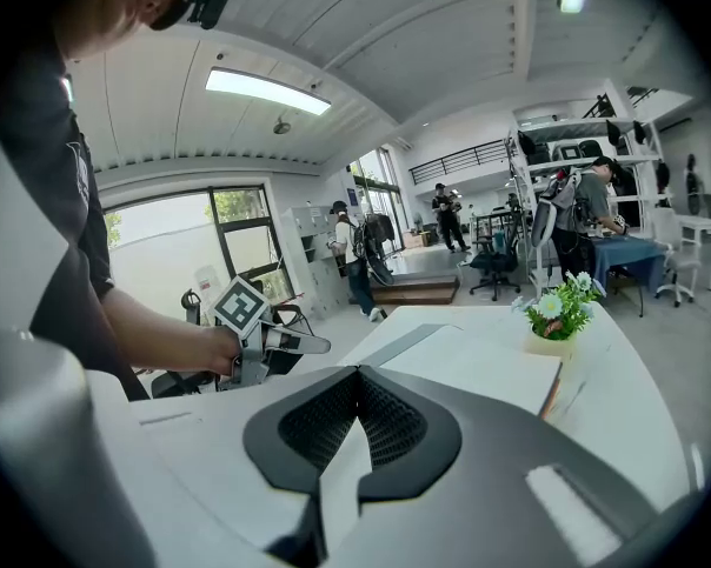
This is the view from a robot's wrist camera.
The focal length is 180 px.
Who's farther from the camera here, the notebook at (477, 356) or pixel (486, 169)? Pixel (486, 169) is more distant.
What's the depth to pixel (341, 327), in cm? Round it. Roughly 246 cm from the viewpoint.
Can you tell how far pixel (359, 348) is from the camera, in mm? Looks like 520 mm.
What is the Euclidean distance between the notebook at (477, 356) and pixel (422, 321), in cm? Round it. It's about 33 cm.
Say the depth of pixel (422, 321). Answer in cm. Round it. Depth: 57 cm.
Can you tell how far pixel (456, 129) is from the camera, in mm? About 4506 mm.
